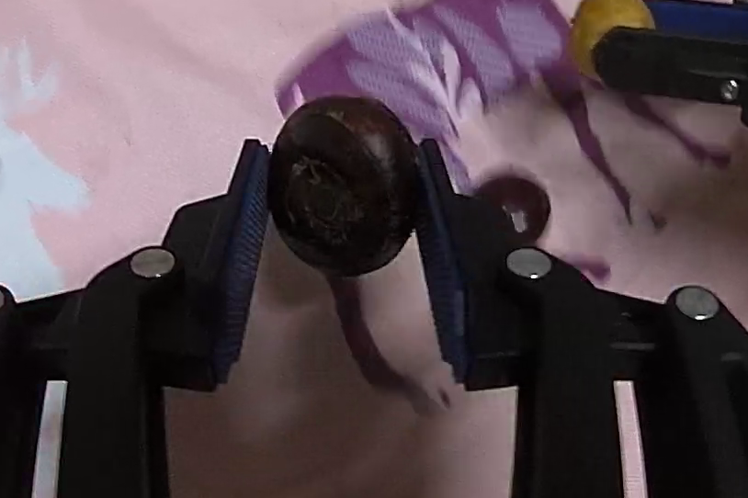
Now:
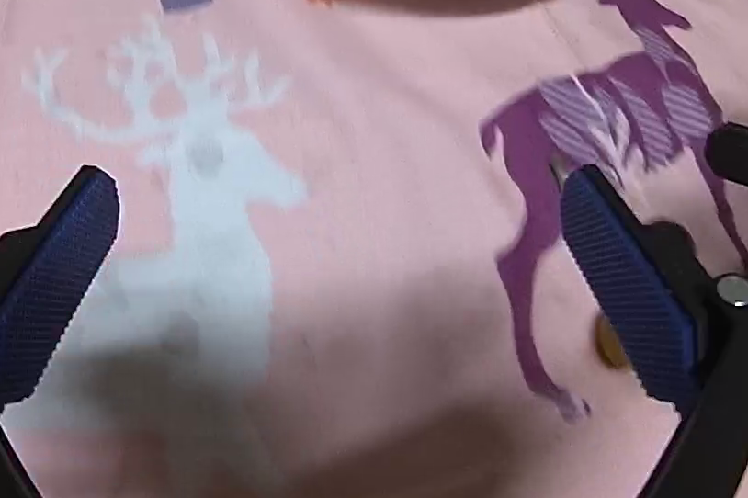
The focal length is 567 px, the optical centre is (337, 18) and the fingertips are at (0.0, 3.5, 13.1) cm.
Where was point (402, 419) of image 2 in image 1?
[220, 436]
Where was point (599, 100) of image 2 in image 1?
[420, 35]
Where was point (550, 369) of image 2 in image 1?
[392, 359]
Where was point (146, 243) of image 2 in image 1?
out of view
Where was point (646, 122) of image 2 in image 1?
[481, 50]
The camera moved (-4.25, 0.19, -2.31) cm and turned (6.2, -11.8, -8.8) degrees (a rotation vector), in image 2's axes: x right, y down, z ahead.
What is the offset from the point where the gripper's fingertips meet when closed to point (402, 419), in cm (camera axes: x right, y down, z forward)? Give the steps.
In image 1: (220, 436)
Lens distortion: too large to triangulate
Estimated depth ≈ 13.6 cm
Right of the camera ≈ 1.9 cm
Down from the camera ≈ 11.9 cm
From the fingertips = (right, down, depth) - fingertips = (1.9, 11.9, 13.6) - (0.0, 3.5, 13.1) = (1.9, 8.4, 0.5) cm
Would the fingertips close on that exact spot? no
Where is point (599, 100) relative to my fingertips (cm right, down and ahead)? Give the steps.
In image 1: (420, 35)
Lens distortion: too large to triangulate
Estimated depth ≈ 22.8 cm
Right of the camera ≈ 11.5 cm
Down from the camera ≈ 3.6 cm
From the fingertips = (right, down, depth) - fingertips = (11.5, 3.6, 22.8) - (0.0, 3.5, 13.1) = (11.5, 0.1, 9.7) cm
Would the fingertips close on that exact spot? no
